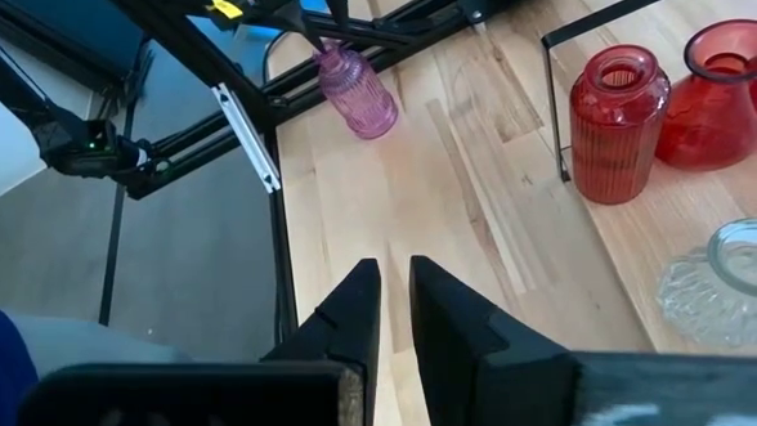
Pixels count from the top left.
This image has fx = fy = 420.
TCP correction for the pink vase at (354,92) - 0.009 m left, 0.009 m up.
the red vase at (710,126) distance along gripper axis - 0.183 m.
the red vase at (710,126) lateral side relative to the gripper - Right.
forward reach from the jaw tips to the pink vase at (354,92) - 0.376 m.
